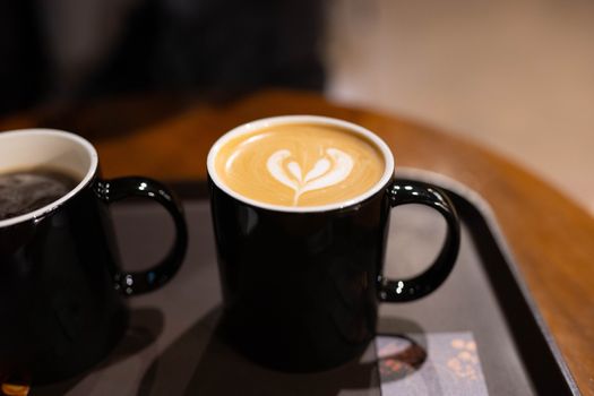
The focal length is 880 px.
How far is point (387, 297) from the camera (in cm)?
42.3
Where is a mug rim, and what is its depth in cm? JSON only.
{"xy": [303, 119], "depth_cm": 43.4}
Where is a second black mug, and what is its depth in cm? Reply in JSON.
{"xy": [311, 254], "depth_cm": 37.4}
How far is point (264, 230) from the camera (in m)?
0.371
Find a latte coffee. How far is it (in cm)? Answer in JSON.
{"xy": [300, 164], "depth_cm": 41.0}
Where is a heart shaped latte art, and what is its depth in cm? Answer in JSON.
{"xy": [315, 175], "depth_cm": 40.2}
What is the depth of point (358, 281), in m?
0.393
